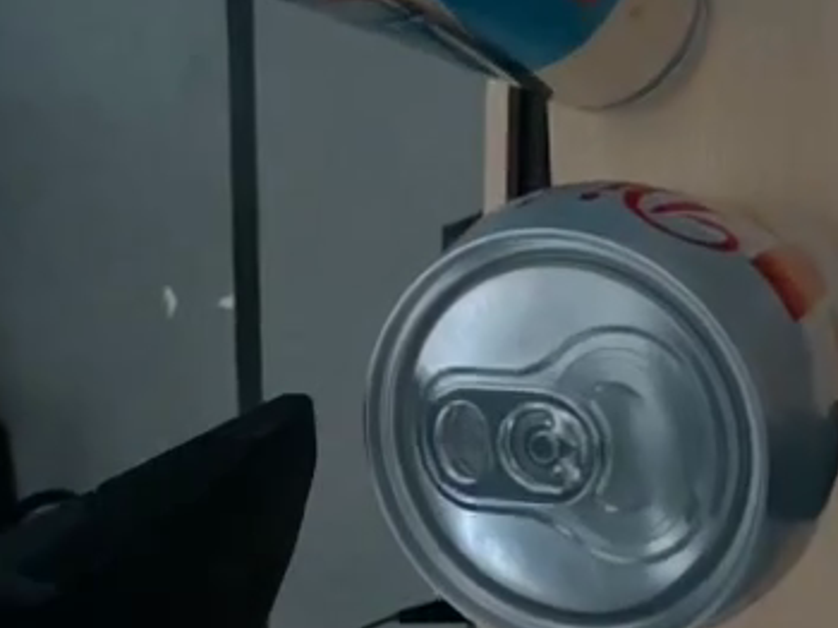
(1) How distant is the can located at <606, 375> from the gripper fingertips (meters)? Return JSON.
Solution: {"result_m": 0.021}
